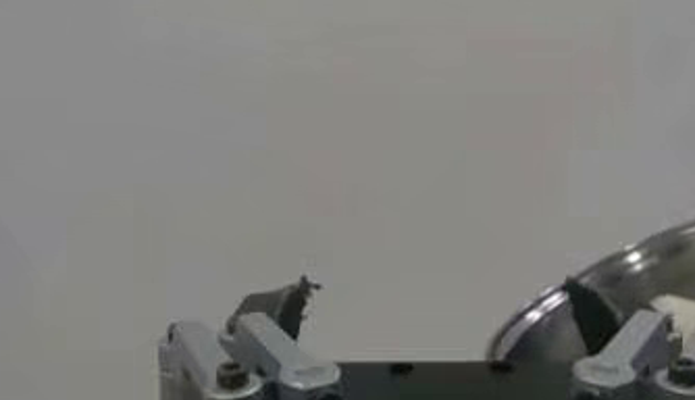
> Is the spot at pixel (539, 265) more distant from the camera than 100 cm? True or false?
False
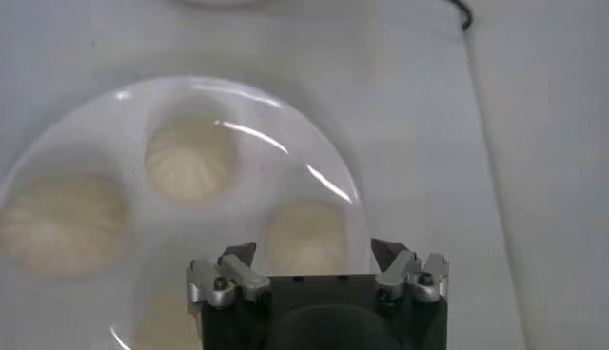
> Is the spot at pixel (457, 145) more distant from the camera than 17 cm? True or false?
True
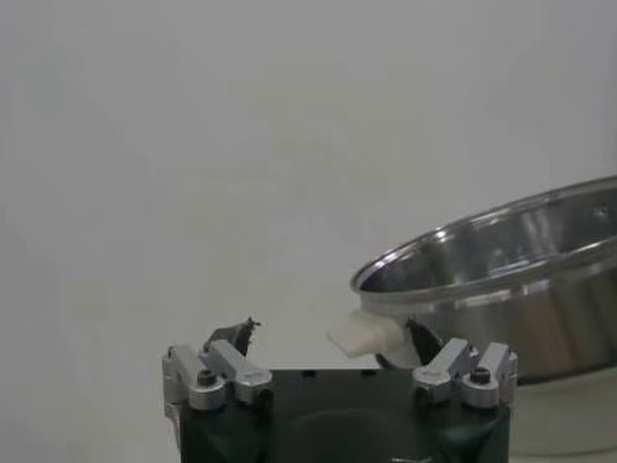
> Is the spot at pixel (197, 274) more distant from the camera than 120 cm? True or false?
False
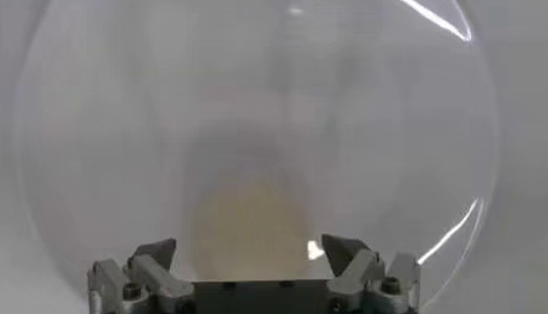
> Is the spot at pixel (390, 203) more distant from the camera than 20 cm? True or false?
True
